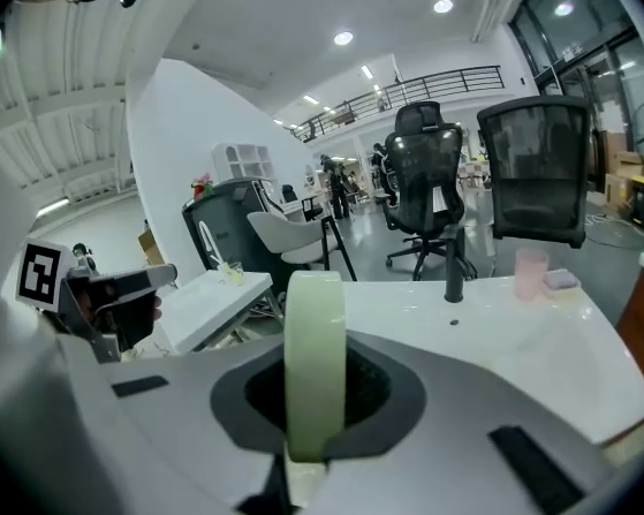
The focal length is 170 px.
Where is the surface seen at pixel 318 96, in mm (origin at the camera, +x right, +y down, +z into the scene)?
(-153, -5851, 4814)

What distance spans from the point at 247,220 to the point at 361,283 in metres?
0.954

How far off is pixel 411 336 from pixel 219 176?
9.541 feet

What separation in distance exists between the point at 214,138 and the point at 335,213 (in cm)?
299.8

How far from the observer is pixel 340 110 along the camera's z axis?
4.901 meters

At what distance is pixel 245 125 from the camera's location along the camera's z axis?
251.7 centimetres

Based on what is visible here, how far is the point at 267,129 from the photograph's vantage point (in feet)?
9.803

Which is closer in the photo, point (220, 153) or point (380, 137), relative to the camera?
point (220, 153)

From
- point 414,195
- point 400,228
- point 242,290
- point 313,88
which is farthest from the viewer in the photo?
point 313,88

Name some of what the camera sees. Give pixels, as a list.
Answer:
- tape roll [313, 340]

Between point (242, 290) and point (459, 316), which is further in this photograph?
point (242, 290)

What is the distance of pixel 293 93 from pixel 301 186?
172.04 inches

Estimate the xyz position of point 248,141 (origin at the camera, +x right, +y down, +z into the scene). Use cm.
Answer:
(-134.2, -206.4, 258.6)

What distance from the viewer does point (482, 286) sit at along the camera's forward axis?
0.345 metres

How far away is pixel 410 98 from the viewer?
3.744 metres

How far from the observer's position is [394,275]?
4.474ft

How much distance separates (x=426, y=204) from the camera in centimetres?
97.2

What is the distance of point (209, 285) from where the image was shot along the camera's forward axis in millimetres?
910
